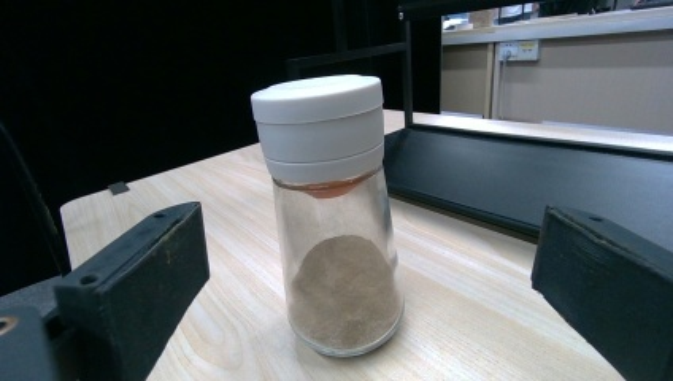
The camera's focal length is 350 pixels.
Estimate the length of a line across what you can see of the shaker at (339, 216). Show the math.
Real size ≈ 5.6 cm
Endpoints: (276, 223), (389, 211)
Size in the image = √((389 - 276)² + (223 - 211)²) = 114 px
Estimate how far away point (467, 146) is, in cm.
43.2
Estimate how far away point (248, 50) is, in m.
1.385
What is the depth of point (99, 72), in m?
1.085
